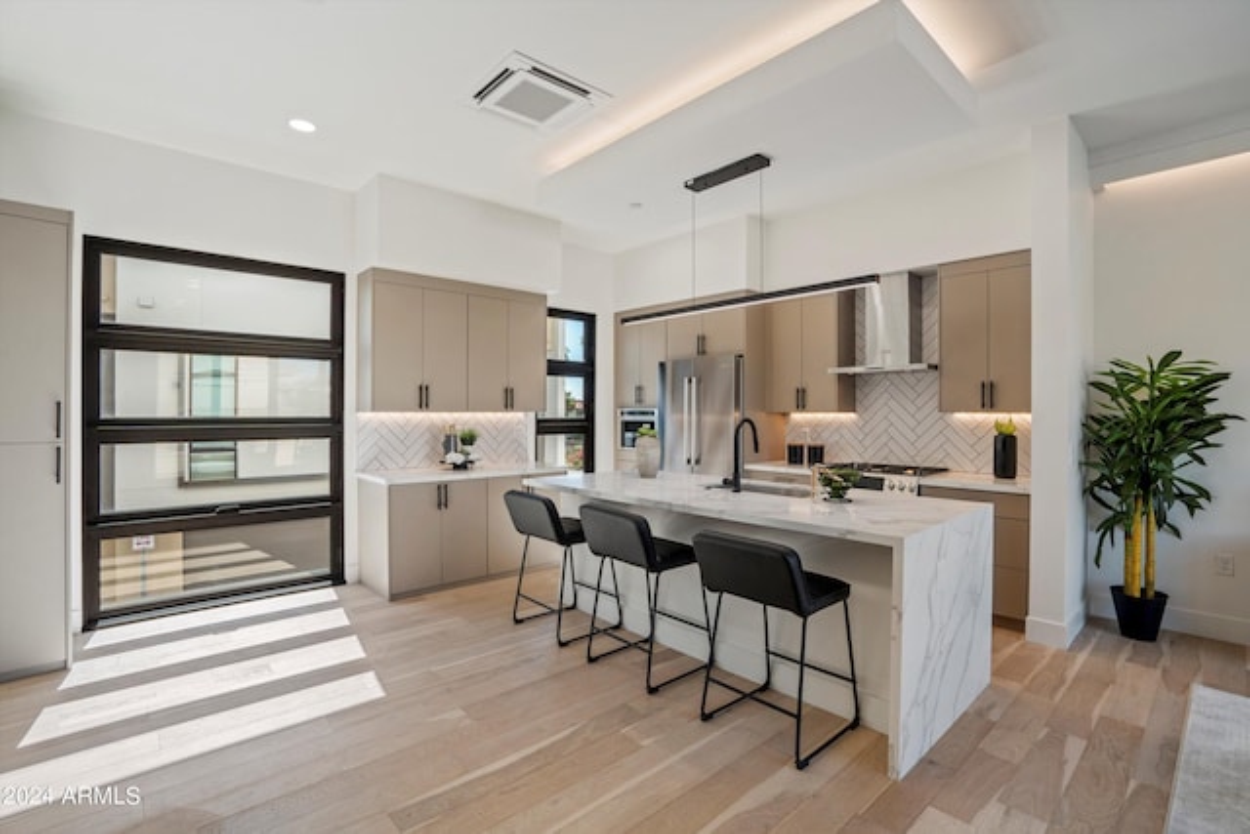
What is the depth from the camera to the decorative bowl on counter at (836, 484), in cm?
298.8
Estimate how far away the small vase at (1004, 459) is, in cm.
415.2
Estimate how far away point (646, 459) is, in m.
3.86
